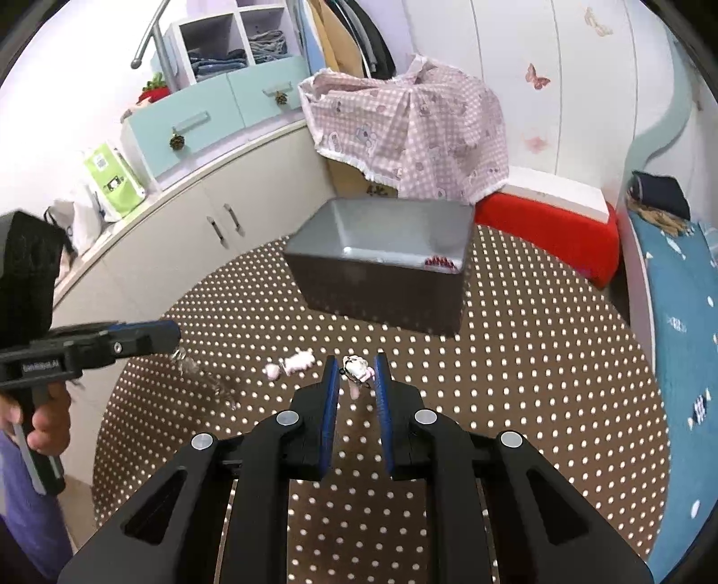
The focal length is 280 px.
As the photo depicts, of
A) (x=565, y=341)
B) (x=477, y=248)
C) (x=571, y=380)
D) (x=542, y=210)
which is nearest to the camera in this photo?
(x=571, y=380)

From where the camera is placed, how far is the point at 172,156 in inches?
26.03

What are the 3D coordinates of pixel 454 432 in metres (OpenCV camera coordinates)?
(0.029, 0.038, 0.070)

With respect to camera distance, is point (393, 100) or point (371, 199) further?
point (393, 100)

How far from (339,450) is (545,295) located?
21.7 centimetres

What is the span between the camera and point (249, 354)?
0.241 meters

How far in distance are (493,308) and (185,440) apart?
290 mm

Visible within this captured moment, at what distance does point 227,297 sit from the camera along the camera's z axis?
0.310 meters

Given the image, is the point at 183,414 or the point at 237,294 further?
the point at 237,294

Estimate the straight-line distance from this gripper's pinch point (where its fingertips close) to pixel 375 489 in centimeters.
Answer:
8.2

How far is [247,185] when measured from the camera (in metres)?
0.827

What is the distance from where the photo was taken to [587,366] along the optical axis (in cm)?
15.6

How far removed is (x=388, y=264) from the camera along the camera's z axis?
0.181 metres

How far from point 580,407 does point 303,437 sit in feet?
0.627

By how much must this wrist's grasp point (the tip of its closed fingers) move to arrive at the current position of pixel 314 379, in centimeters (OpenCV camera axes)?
(-3.2, 2.5, 8.1)

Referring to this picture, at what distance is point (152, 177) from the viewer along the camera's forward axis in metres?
0.645

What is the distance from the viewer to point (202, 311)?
0.302 meters

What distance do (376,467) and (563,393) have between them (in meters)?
0.142

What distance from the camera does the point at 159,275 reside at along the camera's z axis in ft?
2.272

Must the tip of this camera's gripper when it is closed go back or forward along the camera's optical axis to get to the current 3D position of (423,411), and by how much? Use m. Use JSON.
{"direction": "back", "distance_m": 0.050}

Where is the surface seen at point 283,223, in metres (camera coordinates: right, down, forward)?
(-0.263, -0.291, 1.006)

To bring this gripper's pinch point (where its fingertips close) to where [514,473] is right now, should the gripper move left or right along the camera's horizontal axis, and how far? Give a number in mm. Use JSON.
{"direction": "right", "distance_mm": 39}

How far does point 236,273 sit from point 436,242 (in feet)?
0.820

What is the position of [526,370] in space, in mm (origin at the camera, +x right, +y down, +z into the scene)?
(127, 52, 172)

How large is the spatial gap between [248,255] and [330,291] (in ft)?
0.634

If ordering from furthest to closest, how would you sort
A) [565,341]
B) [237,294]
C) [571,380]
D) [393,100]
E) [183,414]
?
[393,100] > [237,294] > [183,414] > [565,341] > [571,380]

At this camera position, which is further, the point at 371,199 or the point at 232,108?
the point at 232,108
